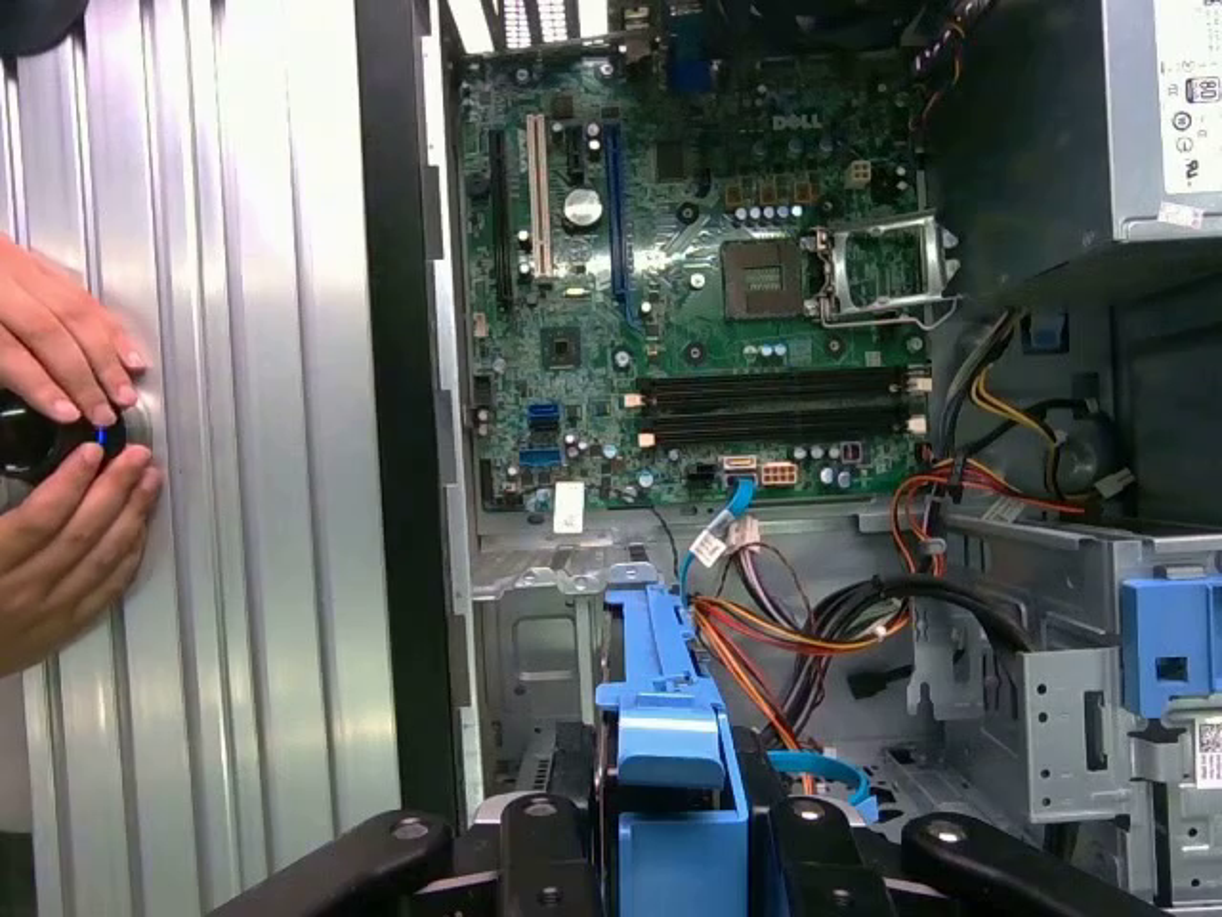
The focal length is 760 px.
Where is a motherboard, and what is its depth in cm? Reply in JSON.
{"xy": [659, 358], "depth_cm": 40.6}
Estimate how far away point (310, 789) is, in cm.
42.9
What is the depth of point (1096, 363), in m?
0.414
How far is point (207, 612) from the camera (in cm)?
42.7
